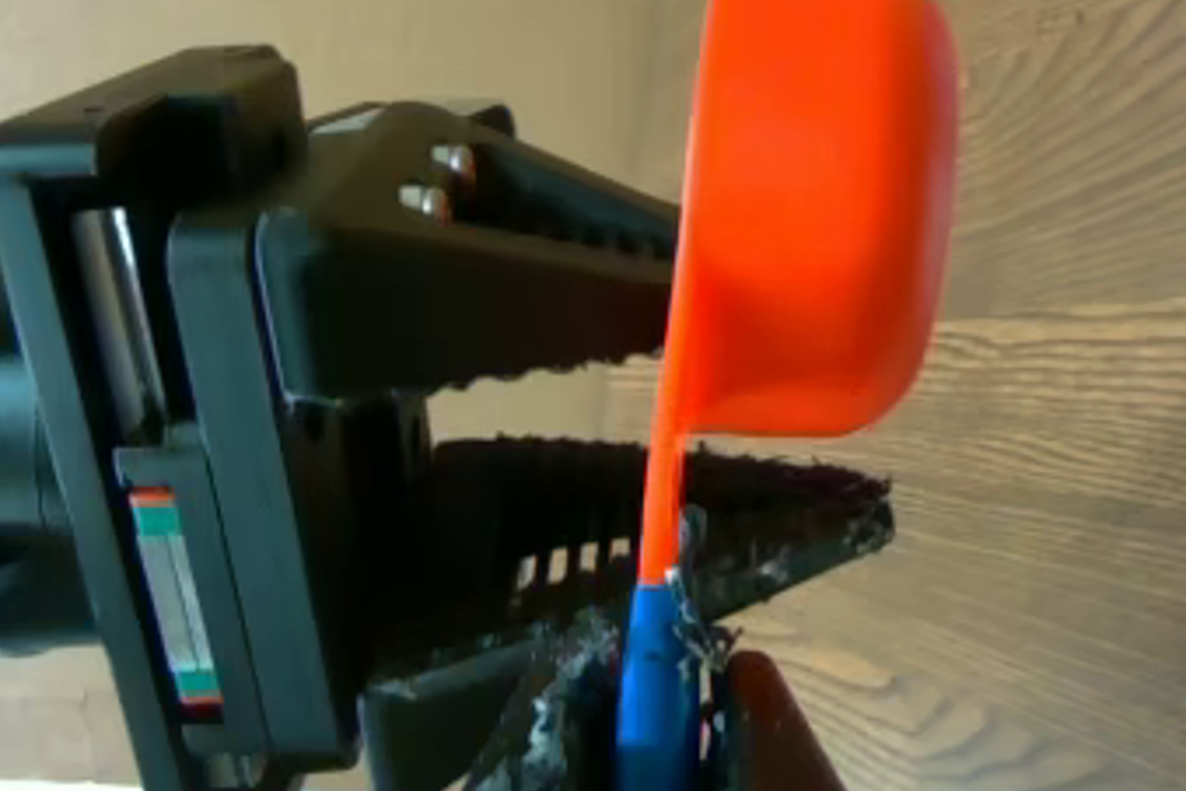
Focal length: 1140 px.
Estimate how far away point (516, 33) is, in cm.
91.0
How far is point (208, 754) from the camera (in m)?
0.14
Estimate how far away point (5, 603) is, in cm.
14.2
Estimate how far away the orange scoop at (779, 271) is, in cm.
11.6
